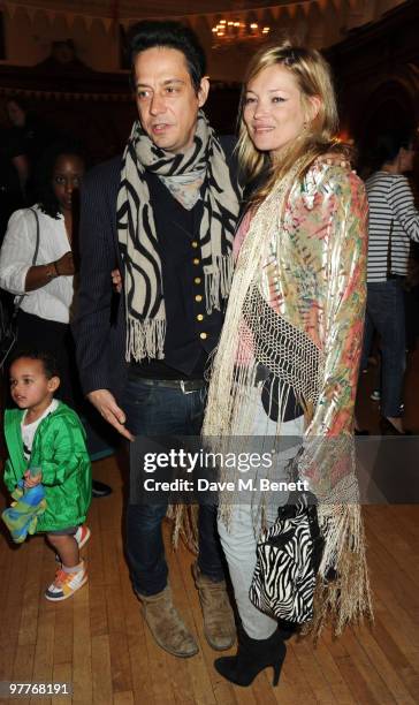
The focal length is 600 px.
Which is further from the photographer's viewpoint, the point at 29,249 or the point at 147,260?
the point at 29,249

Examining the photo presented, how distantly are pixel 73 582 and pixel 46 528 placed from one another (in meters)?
0.24

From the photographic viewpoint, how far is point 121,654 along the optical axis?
1954 mm

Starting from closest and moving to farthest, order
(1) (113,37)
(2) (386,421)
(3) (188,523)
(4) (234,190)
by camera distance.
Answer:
(4) (234,190)
(3) (188,523)
(2) (386,421)
(1) (113,37)

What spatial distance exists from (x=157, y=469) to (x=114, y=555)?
0.80 metres

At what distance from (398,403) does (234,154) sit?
2.38 m

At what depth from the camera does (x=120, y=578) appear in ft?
7.73

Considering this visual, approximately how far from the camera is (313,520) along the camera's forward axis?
1.52 meters

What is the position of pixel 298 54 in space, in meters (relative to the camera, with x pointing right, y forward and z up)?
(0.21, 1.42, 0.70)

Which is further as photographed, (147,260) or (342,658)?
(342,658)

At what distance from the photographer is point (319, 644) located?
6.57 ft

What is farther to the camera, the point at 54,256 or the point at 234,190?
the point at 54,256

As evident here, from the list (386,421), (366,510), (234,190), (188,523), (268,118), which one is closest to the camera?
(268,118)

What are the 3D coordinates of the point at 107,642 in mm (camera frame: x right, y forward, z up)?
(-340, 2010, -967)

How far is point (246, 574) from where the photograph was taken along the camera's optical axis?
1718mm

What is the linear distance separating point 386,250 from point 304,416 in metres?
2.16

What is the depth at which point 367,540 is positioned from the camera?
2.58 m

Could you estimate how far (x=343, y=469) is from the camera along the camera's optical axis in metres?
1.54

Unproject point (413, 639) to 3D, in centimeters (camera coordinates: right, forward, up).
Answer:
(68, 201, -96)

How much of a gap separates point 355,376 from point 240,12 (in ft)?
30.6

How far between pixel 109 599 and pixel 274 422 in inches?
44.0

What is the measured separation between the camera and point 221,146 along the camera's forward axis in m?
1.77

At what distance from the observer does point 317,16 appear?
906cm
